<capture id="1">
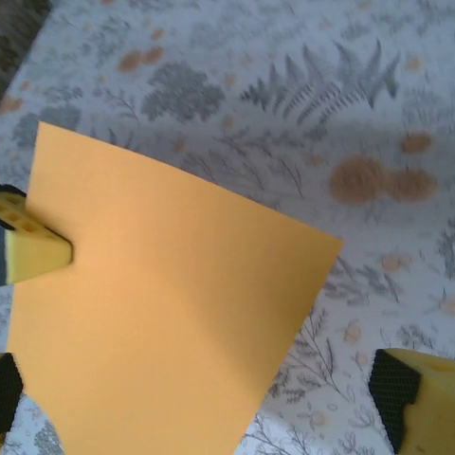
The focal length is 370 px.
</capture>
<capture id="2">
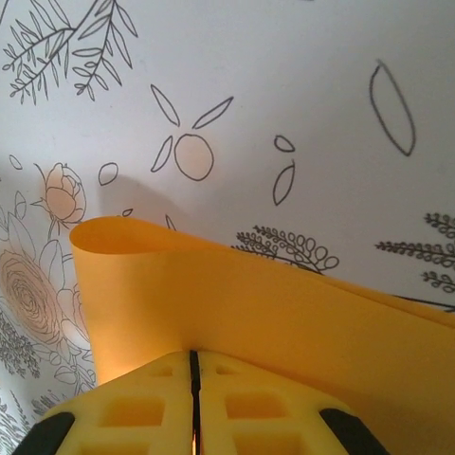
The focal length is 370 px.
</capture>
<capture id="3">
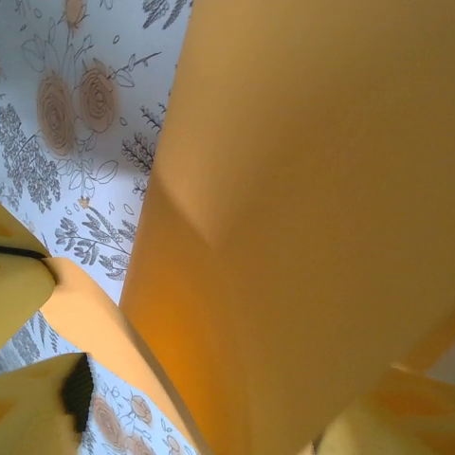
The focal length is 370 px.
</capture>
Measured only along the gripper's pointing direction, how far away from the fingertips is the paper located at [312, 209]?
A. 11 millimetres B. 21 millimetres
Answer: B
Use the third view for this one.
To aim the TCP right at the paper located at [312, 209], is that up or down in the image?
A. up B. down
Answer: A
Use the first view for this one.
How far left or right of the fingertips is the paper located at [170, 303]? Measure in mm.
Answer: left by 12 millimetres
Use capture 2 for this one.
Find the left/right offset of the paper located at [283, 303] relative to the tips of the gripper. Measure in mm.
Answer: right by 16 millimetres
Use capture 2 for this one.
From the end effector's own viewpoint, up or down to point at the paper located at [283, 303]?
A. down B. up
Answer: B
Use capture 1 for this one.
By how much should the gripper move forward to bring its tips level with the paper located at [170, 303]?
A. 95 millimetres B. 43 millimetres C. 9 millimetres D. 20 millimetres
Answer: A
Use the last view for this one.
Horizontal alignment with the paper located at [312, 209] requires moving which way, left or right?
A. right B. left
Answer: A
